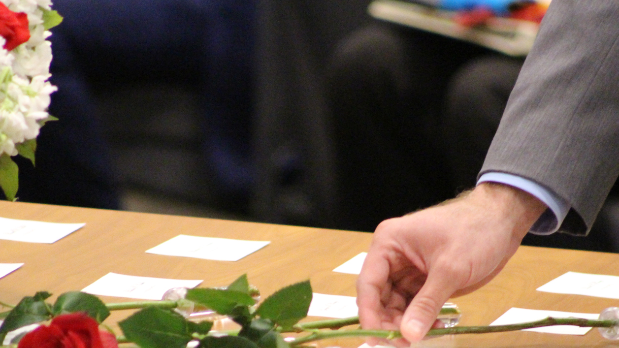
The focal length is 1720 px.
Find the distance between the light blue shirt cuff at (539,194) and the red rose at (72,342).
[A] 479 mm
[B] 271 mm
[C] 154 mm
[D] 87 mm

[A] 479 mm

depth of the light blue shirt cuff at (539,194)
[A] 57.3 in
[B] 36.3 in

[A] 57.3 in

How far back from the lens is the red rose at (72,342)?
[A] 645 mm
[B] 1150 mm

[B] 1150 mm

